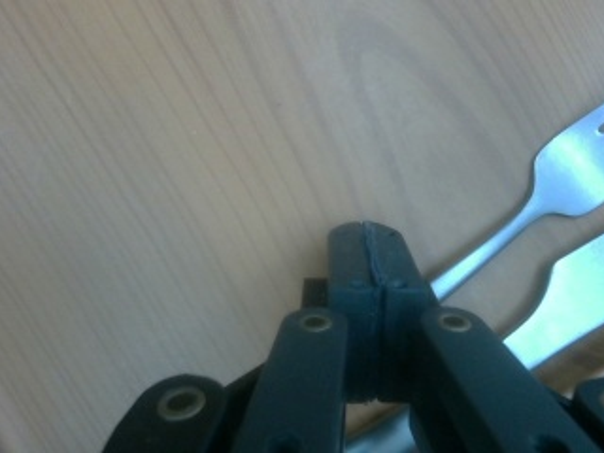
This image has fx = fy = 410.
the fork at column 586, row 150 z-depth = 115 millimetres.
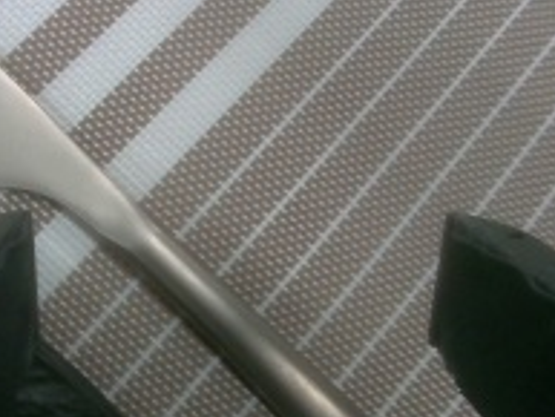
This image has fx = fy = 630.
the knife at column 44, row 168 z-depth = 134 millimetres.
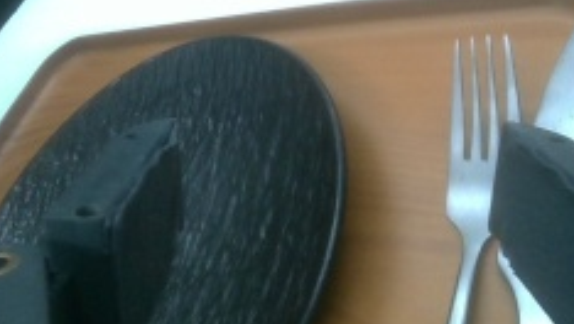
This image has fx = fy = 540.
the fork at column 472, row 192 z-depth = 174 millimetres.
